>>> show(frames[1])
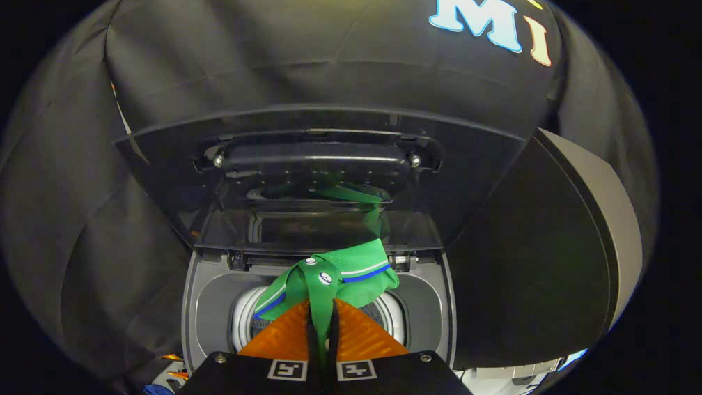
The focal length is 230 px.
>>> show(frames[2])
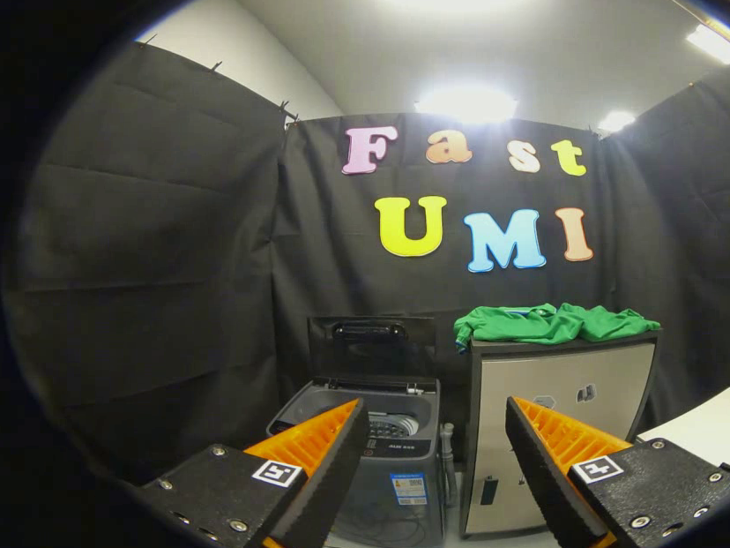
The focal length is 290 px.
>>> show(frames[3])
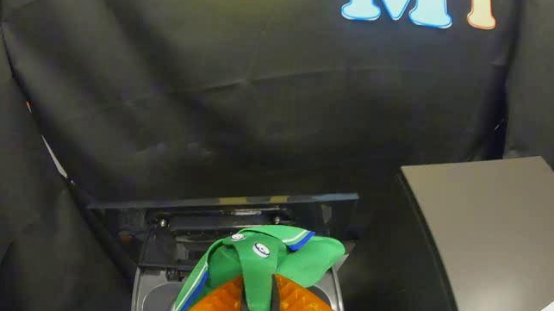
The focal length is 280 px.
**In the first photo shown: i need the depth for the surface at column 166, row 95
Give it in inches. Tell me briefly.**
The camera is 14.6 inches from the surface at column 166, row 95.

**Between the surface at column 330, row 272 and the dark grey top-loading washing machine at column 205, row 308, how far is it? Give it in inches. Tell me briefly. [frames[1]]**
8.8 inches

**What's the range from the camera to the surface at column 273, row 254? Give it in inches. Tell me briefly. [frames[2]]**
It's about 48.5 inches away.

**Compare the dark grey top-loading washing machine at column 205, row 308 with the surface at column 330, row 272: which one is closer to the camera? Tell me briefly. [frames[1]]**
The surface at column 330, row 272, I think.

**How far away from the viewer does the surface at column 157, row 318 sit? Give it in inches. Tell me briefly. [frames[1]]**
About 17.1 inches.

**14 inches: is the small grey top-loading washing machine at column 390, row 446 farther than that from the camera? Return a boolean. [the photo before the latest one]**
True

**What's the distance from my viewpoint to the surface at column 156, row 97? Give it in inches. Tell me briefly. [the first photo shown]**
Somewhere near 14.0 inches.

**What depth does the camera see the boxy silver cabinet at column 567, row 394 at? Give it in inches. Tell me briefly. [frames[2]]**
Looks like 14.8 inches.

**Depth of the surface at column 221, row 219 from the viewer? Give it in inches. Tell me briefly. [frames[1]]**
It's roughly 8.8 inches from the lens.

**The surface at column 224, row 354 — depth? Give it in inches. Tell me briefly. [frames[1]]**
It's 2.3 inches away.

